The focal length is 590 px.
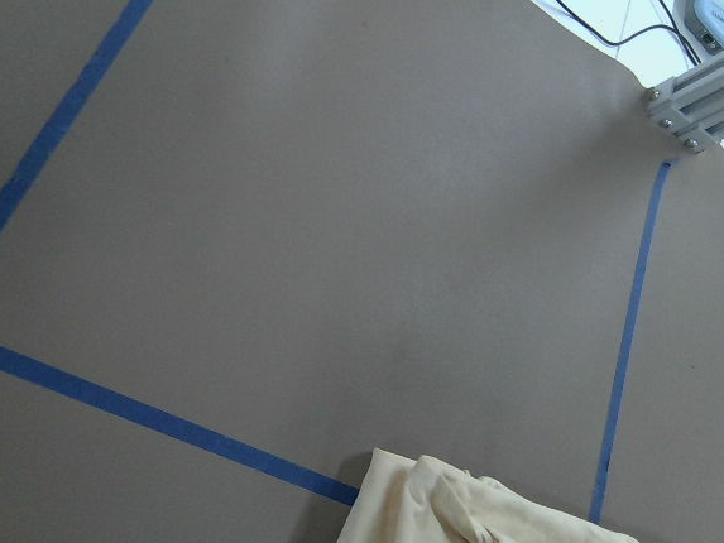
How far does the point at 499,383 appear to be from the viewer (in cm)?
38.2

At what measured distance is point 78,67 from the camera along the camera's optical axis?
0.315 metres

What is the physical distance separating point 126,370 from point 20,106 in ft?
0.470

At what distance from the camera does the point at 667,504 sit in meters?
0.421

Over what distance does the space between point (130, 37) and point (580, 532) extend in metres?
0.406

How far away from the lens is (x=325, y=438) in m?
0.327

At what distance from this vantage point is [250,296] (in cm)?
32.7

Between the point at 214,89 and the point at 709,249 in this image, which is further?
the point at 709,249

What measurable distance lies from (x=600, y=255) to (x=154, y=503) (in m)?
0.349

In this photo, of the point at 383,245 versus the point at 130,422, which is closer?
the point at 130,422

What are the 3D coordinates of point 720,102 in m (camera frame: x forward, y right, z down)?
(0.462, 0.283, -0.133)

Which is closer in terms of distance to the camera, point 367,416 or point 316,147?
point 367,416

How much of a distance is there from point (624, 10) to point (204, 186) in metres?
0.602

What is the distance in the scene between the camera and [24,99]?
300mm

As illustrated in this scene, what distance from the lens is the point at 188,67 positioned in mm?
341

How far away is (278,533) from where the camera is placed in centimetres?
30.6

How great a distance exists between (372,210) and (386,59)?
0.358 ft

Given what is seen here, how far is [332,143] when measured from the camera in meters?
0.370

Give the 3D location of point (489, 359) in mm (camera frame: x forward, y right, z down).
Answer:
(383, 84, 58)

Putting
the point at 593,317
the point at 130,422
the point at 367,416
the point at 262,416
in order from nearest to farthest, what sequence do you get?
the point at 130,422 → the point at 262,416 → the point at 367,416 → the point at 593,317

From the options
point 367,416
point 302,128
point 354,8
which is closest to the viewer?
point 367,416

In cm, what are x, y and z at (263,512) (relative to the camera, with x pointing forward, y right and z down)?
(30.5, -5.1, 12.6)

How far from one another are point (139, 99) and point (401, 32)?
18.6 centimetres
